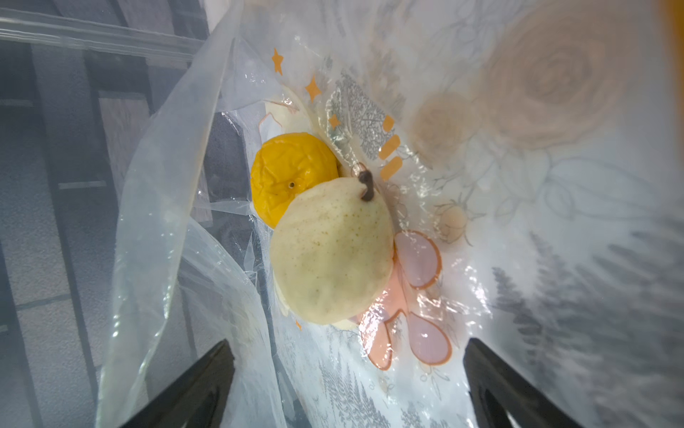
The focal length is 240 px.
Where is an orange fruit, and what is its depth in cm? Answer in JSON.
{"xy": [288, 174], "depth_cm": 16.7}
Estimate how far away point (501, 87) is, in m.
0.083
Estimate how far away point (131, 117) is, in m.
0.531
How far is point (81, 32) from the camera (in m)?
0.485
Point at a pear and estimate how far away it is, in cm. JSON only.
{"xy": [332, 255], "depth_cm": 12.4}
